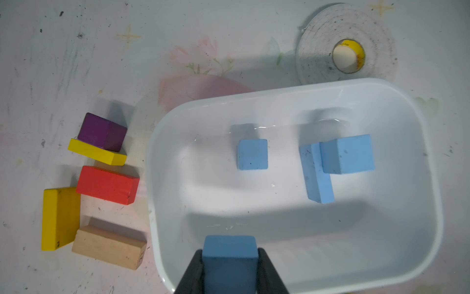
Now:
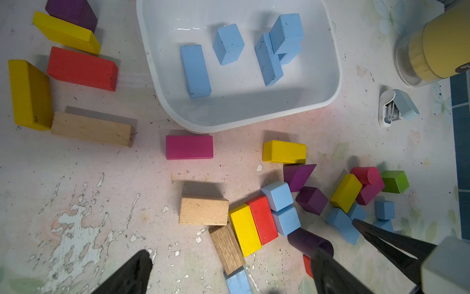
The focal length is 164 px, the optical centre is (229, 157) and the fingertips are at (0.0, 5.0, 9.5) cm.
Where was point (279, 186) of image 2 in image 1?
out of view
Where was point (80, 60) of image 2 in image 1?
[104, 179]
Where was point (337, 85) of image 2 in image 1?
[431, 246]
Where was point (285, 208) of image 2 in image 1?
out of view
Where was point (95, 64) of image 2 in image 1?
[116, 182]
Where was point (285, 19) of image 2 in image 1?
[344, 144]
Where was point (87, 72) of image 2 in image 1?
[108, 190]
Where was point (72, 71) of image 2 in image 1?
[96, 190]
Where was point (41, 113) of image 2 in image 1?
[64, 233]
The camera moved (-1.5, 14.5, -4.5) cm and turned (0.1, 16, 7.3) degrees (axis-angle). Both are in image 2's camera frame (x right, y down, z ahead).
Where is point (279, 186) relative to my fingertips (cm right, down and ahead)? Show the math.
Match in image 1: out of view, so can't triangulate
Estimated depth ~ 23.0 cm
Right of the camera ~ 7.0 cm
Down from the camera ~ 3.9 cm
Offset = (right, down, depth) - fingertips = (7.0, 3.9, 23.0) - (0.0, 5.0, 9.5) = (7.0, -1.1, 13.5) cm
Is that point where the fingertips would close? no
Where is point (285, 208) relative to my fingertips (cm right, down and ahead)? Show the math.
Match in image 1: out of view, so can't triangulate
Estimated depth ~ 23.7 cm
Right of the camera ~ 8.0 cm
Down from the camera ~ 6.9 cm
Offset = (right, down, depth) - fingertips = (8.0, 6.9, 23.7) - (0.0, 5.0, 9.5) = (8.0, 1.9, 14.2) cm
Is that point where the fingertips would close? no
